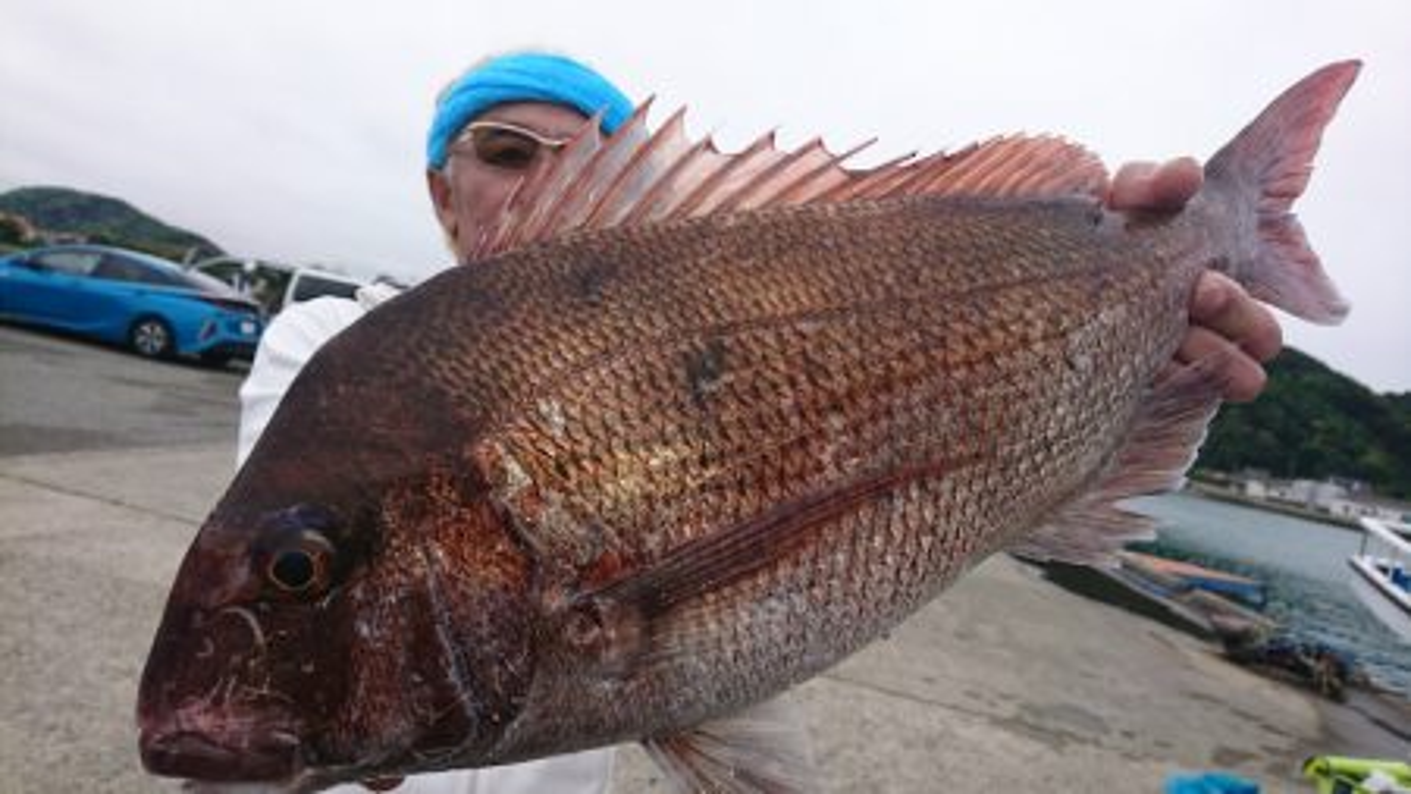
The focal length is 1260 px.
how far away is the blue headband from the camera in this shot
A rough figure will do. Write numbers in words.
one hundred nine centimetres

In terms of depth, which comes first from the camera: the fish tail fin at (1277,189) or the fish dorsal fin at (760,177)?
the fish dorsal fin

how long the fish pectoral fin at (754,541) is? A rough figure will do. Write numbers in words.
twenty-two centimetres

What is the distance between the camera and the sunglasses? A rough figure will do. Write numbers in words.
one hundred nine centimetres

